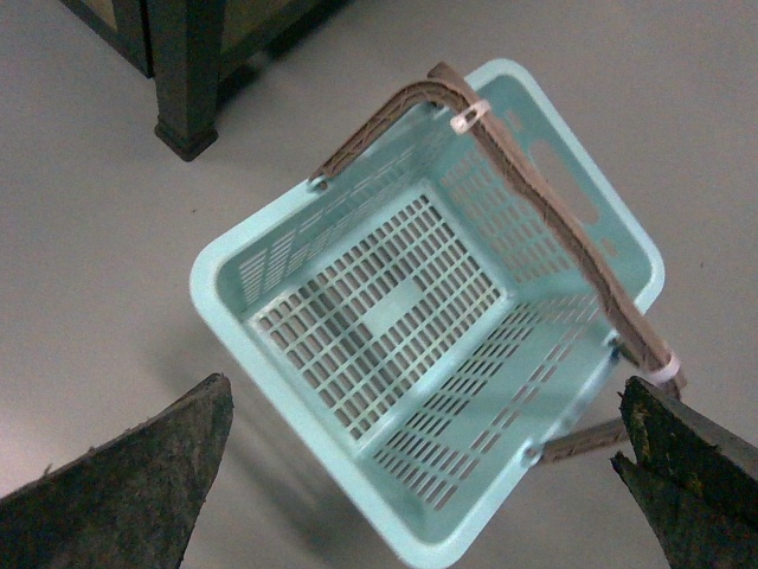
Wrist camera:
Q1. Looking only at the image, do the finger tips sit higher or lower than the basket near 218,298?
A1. Lower.

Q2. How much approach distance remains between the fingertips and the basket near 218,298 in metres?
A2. 0.191 m.

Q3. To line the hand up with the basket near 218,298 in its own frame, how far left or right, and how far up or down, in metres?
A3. Left: 0.114 m, then down: 0.091 m.

